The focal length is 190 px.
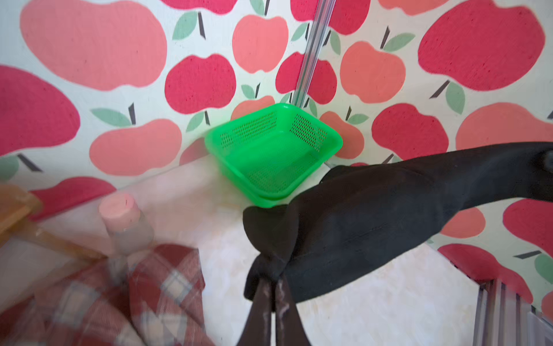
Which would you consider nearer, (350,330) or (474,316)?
(350,330)

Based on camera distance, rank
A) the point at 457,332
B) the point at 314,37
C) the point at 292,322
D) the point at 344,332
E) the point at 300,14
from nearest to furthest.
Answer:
the point at 292,322
the point at 344,332
the point at 457,332
the point at 300,14
the point at 314,37

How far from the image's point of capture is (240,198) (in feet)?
1.652

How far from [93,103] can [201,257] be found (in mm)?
336

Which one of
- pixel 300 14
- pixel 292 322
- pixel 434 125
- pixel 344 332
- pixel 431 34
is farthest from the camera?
pixel 300 14

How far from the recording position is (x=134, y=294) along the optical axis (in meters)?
0.281

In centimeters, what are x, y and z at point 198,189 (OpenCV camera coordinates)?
(-20.1, 4.0, 49.4)

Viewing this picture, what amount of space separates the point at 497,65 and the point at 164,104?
68.9cm

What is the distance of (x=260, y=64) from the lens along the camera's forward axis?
55.7cm

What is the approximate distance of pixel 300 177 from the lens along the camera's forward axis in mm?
454

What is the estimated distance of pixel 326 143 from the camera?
652 millimetres

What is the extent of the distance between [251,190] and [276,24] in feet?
1.390

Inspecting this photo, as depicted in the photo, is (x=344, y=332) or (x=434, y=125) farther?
(x=434, y=125)

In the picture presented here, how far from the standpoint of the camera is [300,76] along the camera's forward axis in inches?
27.26

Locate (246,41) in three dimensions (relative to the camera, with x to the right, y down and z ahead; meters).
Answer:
(-0.076, -0.313, 0.487)

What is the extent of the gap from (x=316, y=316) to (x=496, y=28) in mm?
605

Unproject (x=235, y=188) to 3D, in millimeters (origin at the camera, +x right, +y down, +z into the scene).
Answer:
(-109, 40, 521)

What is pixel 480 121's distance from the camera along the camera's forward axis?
0.422 metres

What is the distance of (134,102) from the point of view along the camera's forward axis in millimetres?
392

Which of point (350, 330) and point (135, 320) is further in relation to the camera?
point (350, 330)

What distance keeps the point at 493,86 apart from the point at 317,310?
21.28 inches

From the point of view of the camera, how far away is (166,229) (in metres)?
0.412

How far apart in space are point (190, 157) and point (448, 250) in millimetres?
783
